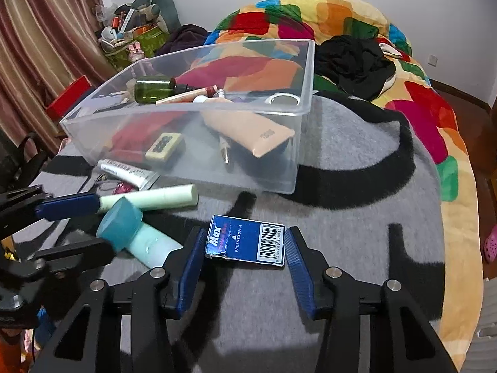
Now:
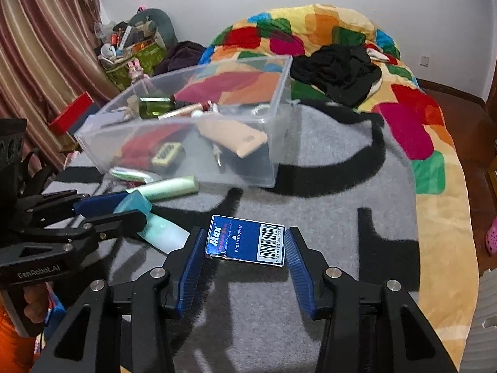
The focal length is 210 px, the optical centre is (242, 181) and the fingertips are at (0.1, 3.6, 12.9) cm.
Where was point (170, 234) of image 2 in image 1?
[162, 248]
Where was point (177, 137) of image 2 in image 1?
[177, 127]
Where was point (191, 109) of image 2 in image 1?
[194, 94]
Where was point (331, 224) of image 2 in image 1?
[360, 244]
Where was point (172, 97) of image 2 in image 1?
[173, 80]
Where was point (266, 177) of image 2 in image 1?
[285, 181]
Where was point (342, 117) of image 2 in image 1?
[368, 114]
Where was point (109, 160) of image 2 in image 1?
[99, 151]
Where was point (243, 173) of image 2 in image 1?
[256, 174]
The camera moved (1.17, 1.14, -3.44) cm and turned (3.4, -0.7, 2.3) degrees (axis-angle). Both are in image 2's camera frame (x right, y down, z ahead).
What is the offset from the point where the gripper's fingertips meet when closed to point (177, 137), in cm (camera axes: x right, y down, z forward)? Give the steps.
Match in image 1: (177, 127)
Lens distortion: small
Without the rotation = (177, 127) rotated by (-3.4, 0.7, -2.3) degrees = (179, 143)
Parallax in y = 143 - 137 = 6 px, too small to triangulate
Depth ≈ 16.3 cm
Right of the camera ≈ -5.3 cm
Down from the camera ≈ -3.6 cm
From the fingertips = (right, down, depth) - fingertips = (-5.3, -3.6, 16.3) - (0.1, 3.6, 12.9) = (-5.4, -7.2, 3.4) cm
Between the fingers? no
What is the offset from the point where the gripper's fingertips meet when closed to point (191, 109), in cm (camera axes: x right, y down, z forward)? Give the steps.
Match in image 1: (194, 94)
Lens distortion: small
Without the rotation = (194, 94) rotated by (-3.4, 0.7, -2.3) degrees = (195, 110)
Parallax in x = 195 - 191 = 4 px, too small to triangulate
Depth ≈ 28.9 cm
Right of the camera ≈ -7.5 cm
Down from the camera ≈ -10.6 cm
From the fingertips = (right, down, depth) - fingertips = (-7.5, -10.6, 28.9) - (0.1, 3.6, 12.9) = (-7.6, -14.2, 16.0) cm
Between the fingers? no
